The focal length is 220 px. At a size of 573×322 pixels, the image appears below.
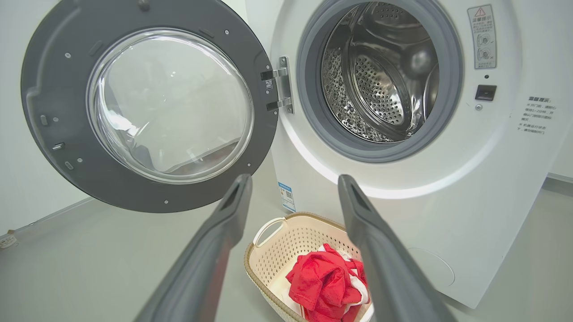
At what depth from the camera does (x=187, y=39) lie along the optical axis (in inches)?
14.72

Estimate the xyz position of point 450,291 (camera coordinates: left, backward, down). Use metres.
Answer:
(-0.376, -0.479, 0.258)

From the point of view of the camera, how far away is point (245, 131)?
46.7 centimetres

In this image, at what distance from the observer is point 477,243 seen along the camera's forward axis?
0.388 m

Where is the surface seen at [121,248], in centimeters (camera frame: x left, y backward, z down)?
(61.1, -79.3, 26.2)

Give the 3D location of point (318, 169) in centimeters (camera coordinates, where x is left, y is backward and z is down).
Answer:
(-9.0, -59.8, -2.6)

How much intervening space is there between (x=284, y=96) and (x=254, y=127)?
0.391 ft

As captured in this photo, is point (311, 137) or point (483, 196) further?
point (311, 137)

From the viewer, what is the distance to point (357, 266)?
0.518m

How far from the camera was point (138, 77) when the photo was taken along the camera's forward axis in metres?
0.354

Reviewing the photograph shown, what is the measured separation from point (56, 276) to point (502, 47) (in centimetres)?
126.5

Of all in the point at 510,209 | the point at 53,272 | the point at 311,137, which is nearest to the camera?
the point at 510,209

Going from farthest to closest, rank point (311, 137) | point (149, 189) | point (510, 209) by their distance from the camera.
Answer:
point (311, 137) → point (149, 189) → point (510, 209)

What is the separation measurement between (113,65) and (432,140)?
0.557m

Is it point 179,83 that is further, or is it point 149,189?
point 149,189

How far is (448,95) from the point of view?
335 millimetres

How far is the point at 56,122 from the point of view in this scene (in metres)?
0.341

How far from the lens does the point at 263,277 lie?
578mm

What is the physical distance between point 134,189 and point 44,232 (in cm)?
93.5

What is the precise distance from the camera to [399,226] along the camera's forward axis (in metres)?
0.494

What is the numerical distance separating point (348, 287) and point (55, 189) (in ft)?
4.056

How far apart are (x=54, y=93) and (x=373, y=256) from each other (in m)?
0.501

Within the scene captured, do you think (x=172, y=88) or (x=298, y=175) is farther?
(x=298, y=175)
